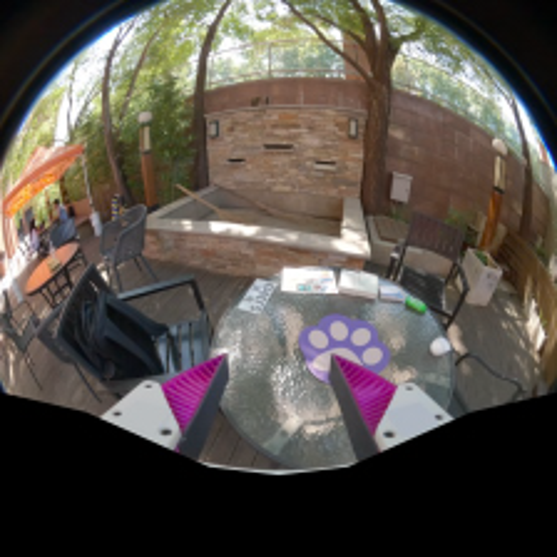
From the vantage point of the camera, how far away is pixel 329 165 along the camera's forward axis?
2.885 m

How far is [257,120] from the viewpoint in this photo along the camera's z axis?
8.893ft

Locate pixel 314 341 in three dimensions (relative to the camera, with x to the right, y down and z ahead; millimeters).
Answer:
(104, 186, 608)

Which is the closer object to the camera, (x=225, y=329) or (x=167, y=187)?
(x=225, y=329)

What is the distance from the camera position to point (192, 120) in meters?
2.549

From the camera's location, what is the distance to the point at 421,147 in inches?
94.42

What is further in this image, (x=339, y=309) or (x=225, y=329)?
(x=339, y=309)

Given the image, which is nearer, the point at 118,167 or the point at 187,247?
the point at 187,247

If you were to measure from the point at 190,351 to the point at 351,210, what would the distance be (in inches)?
91.86

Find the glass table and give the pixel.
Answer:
(249, 411)

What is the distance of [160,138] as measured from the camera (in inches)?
96.96

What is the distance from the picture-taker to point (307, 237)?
1.786 meters

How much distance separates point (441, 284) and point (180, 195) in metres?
3.721

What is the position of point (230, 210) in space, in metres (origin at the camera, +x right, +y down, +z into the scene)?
(-0.853, -1.183, 3.620)

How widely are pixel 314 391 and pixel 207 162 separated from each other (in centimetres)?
393.5

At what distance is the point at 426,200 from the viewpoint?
2.840 m

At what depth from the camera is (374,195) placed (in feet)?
9.267

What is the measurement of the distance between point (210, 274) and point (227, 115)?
266.9cm
